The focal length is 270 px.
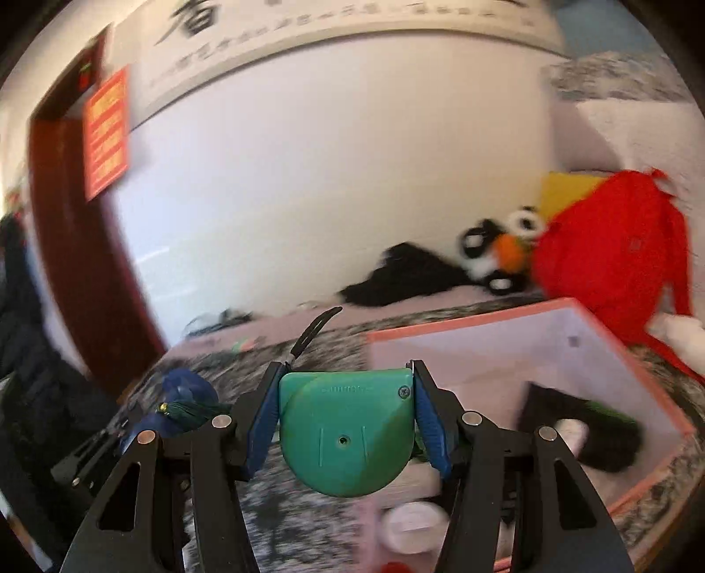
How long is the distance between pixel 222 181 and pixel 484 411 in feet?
2.86

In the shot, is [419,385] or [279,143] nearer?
[419,385]

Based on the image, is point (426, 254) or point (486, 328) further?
point (426, 254)

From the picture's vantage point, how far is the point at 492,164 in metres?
0.67

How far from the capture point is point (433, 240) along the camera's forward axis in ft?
2.54

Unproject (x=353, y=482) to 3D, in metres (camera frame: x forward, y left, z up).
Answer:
(0.088, -0.003, -0.071)

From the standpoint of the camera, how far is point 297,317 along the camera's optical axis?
77.0cm

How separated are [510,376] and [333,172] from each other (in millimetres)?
664

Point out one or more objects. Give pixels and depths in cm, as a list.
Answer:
- green plastic tape measure (347, 436): 9.3 cm
- pink-rimmed open cardboard box (573, 326): 31.6 cm

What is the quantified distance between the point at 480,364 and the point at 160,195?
1.04m

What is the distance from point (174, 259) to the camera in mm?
822

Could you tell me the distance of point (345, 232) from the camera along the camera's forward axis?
0.77 meters

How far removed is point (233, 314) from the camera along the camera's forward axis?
0.89 metres

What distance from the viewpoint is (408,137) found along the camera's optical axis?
2.157 feet

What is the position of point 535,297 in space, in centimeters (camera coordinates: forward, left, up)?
(56.4, -47.8, 0.5)

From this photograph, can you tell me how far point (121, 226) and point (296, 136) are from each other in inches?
30.74

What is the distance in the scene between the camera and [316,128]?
65.5 centimetres

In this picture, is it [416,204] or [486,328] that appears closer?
[486,328]
